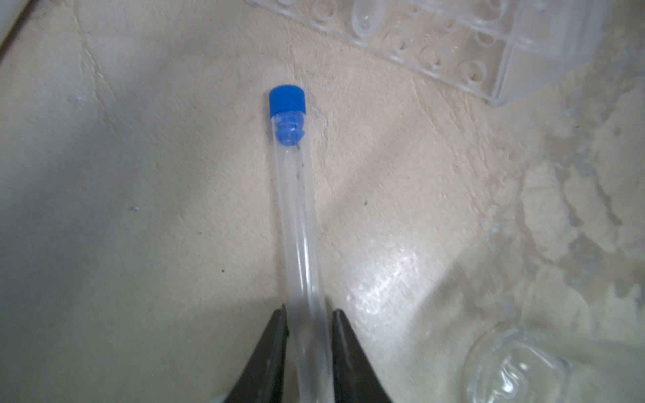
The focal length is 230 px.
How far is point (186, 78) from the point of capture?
10.4 cm

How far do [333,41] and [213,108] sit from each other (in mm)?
65

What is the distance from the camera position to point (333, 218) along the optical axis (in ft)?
0.337

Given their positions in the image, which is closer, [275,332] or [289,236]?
[275,332]

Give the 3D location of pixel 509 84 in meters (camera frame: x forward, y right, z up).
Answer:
(0.112, 0.099, 0.051)

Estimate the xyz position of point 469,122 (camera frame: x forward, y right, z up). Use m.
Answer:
(0.110, 0.078, 0.033)

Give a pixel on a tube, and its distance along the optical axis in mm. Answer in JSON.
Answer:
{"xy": [300, 216], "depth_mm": 100}

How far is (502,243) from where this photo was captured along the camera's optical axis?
0.350 feet

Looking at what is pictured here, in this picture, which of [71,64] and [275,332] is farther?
[71,64]

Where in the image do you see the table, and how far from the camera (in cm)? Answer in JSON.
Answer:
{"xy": [139, 175], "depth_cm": 10.0}

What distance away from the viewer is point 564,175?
111mm

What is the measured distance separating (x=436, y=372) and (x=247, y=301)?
8.9 cm

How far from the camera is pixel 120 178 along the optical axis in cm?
9.9

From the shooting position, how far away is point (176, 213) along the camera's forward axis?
3.91 inches

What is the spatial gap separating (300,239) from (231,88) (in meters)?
0.072

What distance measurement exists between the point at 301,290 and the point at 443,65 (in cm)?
12.0

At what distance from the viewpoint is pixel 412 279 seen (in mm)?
103

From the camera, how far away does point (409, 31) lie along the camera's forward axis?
0.363 ft
